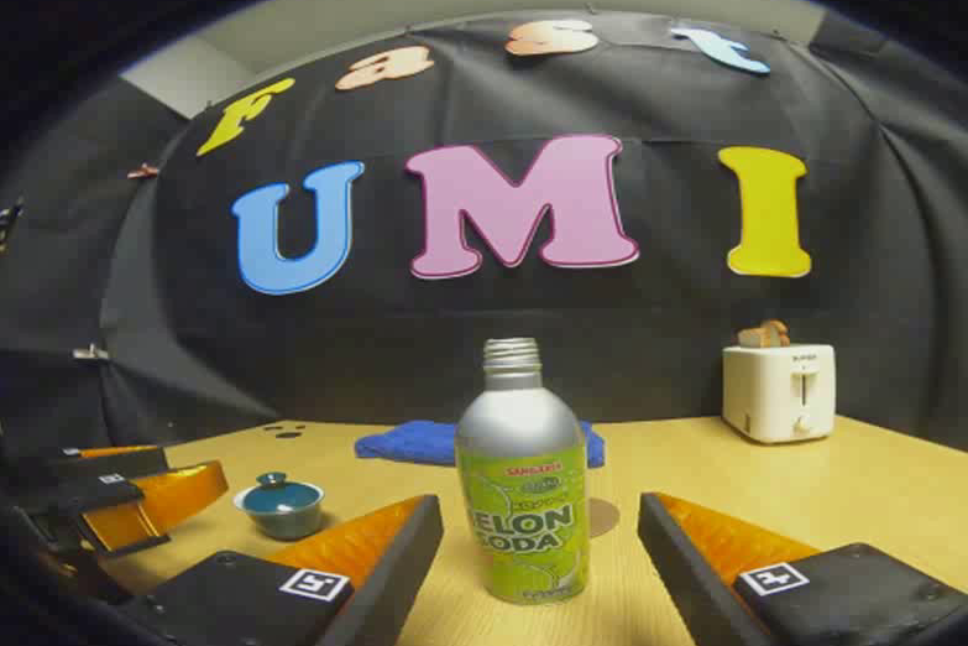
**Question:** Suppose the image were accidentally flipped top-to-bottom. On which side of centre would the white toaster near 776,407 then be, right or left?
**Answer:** right

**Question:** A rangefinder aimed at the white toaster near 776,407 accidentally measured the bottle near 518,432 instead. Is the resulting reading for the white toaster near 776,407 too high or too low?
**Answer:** too low

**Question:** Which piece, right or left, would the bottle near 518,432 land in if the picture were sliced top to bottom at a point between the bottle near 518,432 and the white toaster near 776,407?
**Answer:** left

